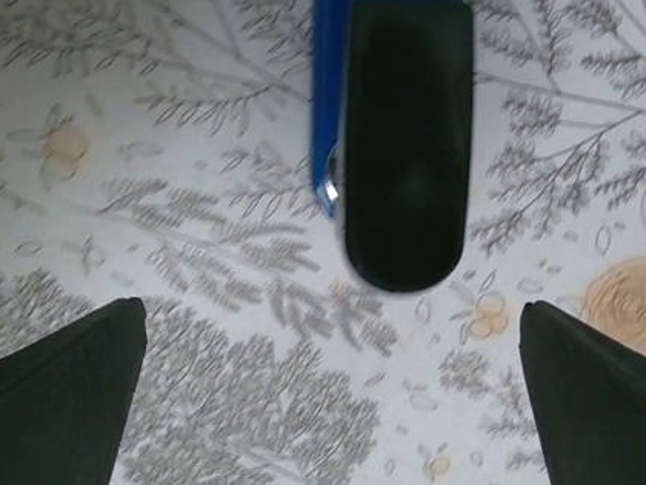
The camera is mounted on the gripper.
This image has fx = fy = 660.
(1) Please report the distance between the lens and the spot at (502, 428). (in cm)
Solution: Around 24.6 centimeters.
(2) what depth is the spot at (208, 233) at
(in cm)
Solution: Around 20.5 centimeters.
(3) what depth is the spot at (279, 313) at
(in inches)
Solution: Around 8.6 inches.
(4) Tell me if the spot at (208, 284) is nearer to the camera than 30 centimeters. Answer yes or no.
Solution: Yes.
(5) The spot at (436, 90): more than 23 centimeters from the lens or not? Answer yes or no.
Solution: No.
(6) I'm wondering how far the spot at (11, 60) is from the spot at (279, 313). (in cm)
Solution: Around 10.8 centimeters.
